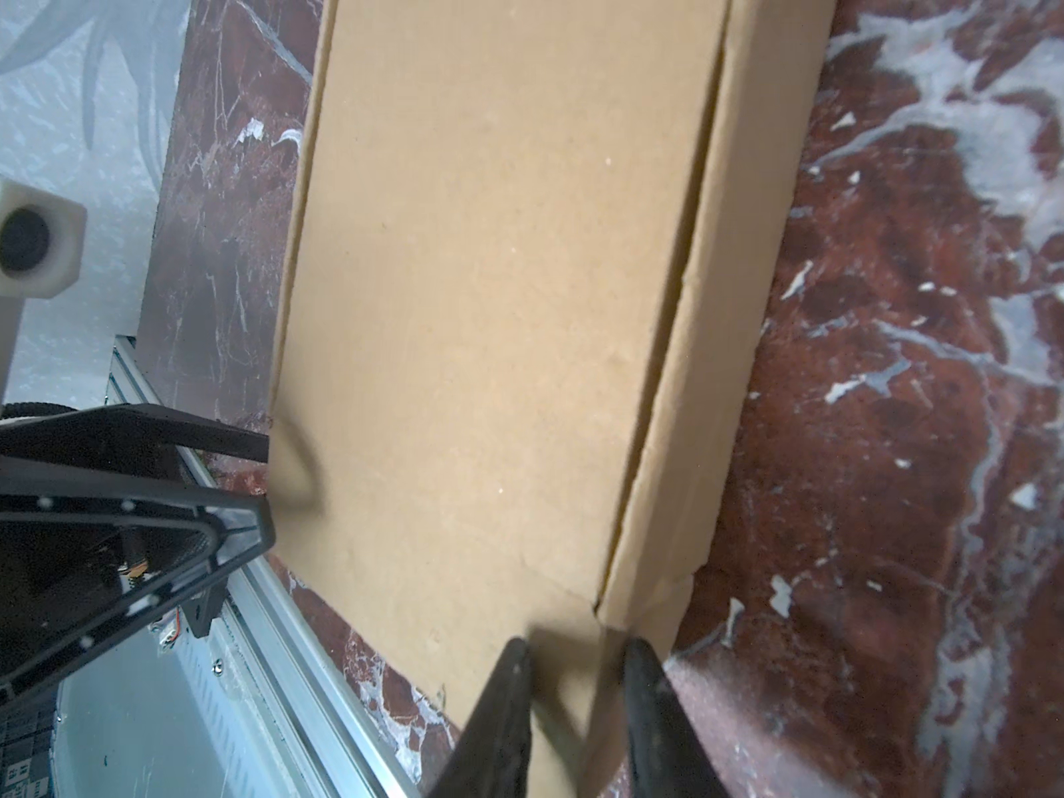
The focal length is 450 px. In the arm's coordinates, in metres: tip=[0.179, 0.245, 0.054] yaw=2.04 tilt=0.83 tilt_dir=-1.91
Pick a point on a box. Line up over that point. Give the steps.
Box: at (489, 311)
Going straight down, the gripper lands at: (566, 659)
Gap right in the image: about -0.014 m
Gap up in the image: about 0.070 m
Image right, in the arm's axes = (cos(yaw), sin(yaw)) = (cos(2.04), sin(2.04)) = (-0.452, 0.892)
Image up, in the arm's axes = (-sin(yaw), cos(yaw)) = (-0.892, -0.452)
Move = gap right * image right + gap up * image up = -0.014 * (-0.452, 0.892) + 0.070 * (-0.892, -0.452) = (-0.056, -0.044) m
New position = tip + move = (0.179, 0.245) + (-0.056, -0.044) = (0.123, 0.201) m
Distance to move = sqrt((-0.056)^2 + (-0.044)^2) = 0.071 m
Already lined up (within 0.02 m)? 0.071 >= 0.02, so no
